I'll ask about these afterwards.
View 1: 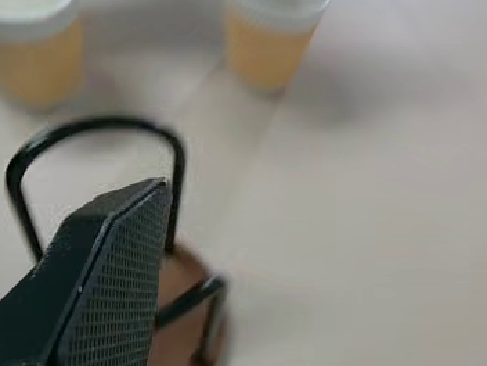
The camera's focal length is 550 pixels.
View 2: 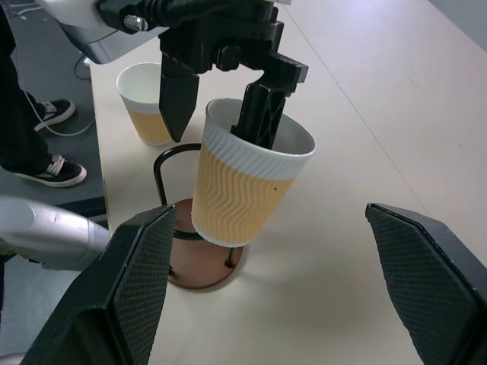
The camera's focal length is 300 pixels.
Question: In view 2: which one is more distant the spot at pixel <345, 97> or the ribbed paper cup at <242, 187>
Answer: the spot at pixel <345, 97>

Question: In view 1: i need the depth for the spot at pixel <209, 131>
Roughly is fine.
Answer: 0.38 m

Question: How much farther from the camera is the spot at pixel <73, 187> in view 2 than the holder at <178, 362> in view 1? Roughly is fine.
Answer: 0.93 m

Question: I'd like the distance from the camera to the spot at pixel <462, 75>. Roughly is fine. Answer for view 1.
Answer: 0.45 m

